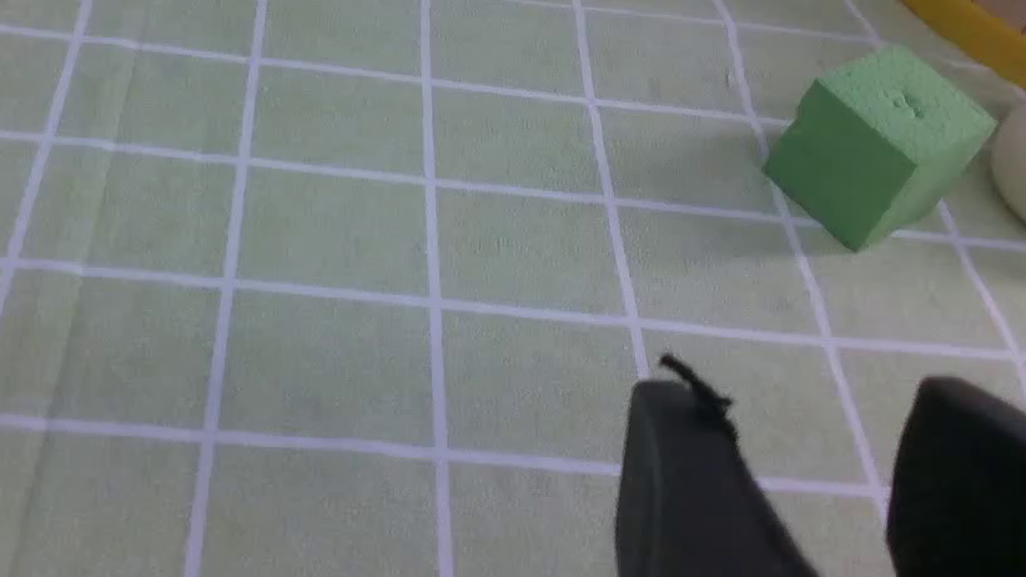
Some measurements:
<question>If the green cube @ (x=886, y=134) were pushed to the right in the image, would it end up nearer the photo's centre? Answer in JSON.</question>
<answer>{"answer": "no"}</answer>
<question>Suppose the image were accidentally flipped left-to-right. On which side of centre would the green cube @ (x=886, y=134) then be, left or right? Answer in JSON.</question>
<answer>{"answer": "left"}</answer>
